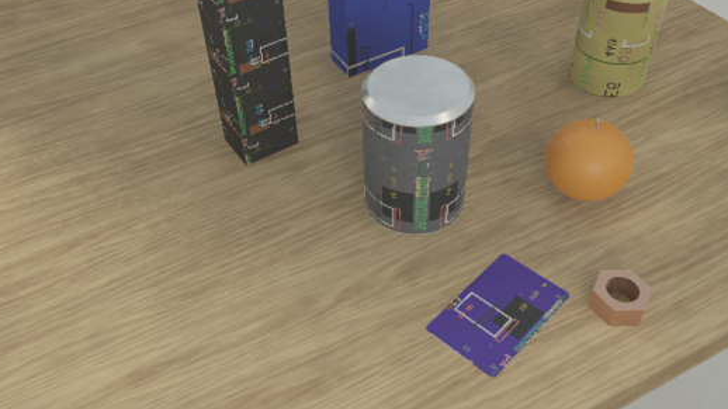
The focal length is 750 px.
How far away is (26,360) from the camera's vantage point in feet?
1.56

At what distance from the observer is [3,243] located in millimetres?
547

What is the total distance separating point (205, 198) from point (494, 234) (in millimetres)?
219

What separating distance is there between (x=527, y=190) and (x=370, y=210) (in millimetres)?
122

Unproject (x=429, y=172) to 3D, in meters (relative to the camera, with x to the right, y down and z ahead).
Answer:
(0.043, -0.021, 0.496)

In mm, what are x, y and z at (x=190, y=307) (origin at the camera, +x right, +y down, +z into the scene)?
(-118, 70, 504)

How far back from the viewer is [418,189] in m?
0.51

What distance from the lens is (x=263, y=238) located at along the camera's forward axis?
546 millimetres

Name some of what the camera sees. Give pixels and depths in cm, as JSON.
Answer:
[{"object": "card", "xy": [498, 314], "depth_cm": 49.5}, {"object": "can", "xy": [416, 142], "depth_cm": 47.6}, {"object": "box", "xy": [245, 31], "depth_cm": 51.8}, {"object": "nut", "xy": [617, 308], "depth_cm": 47.7}]

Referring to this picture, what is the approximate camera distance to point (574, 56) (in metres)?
0.65

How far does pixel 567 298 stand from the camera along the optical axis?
503 millimetres

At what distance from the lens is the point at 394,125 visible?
1.546 ft

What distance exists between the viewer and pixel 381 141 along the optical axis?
487 mm
